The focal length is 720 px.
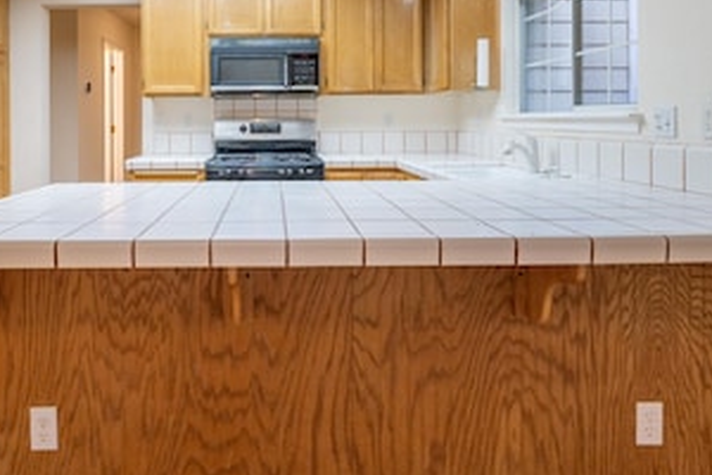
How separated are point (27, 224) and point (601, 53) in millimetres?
2324

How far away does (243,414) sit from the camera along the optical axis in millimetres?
1864

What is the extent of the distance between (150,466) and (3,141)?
352 cm

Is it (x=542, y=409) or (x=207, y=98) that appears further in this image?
(x=207, y=98)

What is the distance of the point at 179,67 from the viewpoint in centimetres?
431

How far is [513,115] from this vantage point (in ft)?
12.2

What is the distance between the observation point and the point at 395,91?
4.49 meters

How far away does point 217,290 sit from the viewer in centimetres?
180

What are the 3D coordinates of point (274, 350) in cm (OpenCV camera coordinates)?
(-21, 27, 185)

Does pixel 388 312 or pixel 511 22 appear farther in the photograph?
pixel 511 22

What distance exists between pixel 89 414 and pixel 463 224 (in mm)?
1039

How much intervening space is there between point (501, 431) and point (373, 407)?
33 centimetres

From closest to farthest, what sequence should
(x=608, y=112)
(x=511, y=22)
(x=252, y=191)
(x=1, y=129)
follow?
(x=252, y=191)
(x=608, y=112)
(x=511, y=22)
(x=1, y=129)

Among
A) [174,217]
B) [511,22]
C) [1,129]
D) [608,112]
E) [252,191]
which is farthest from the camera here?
[1,129]

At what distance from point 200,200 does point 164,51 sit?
2.66m

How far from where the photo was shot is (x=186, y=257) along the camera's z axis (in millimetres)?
1364

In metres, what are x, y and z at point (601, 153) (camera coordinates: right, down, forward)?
(0.91, -0.33, 2.74)

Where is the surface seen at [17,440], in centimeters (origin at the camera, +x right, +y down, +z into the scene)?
(-84, 49, 181)

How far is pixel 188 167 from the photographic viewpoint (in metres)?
4.18

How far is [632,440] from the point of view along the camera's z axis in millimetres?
1970

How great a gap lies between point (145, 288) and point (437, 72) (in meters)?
2.78

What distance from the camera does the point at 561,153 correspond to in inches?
122

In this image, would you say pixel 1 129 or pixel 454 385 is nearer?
pixel 454 385
